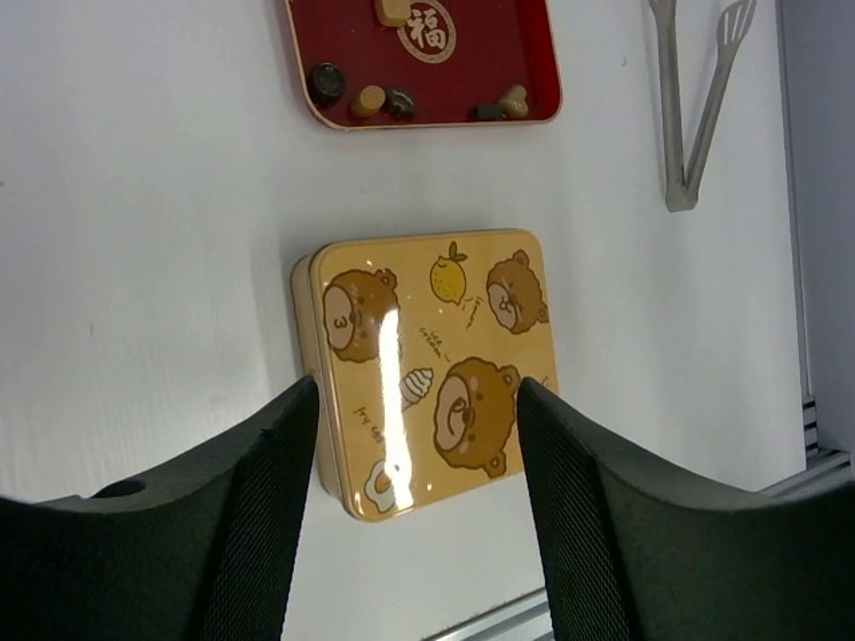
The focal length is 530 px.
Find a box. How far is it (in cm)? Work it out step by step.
Position in the image: (425, 327)
Edge pixels: (412, 236), (447, 497)
Size in pixels = sqrt((447 - 412)^2 + (497 - 236)^2) = 263 px
Physical size: about 17.9 cm
Distance from the camera = focal length * physical size / size in pixels = 530 * 17.9 / 263 = 36.1 cm
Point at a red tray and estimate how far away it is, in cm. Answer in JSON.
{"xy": [488, 46], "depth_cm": 45.0}
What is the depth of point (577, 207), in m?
0.499
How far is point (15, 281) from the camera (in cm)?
29.4
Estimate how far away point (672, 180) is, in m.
0.553
